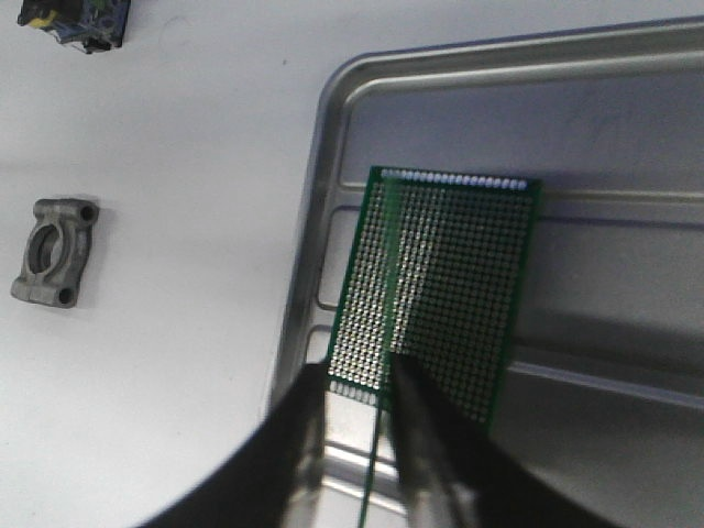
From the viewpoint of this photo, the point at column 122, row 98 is 0.281 meters away.
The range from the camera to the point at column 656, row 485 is 0.138 meters.
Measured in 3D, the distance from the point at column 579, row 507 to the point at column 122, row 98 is 0.267 meters.
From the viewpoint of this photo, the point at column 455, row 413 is 0.089 meters away.
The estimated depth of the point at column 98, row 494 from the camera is 0.235 meters.
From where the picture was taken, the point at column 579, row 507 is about 0.143 meters away.
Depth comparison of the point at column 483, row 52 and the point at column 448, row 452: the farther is the point at column 483, row 52.
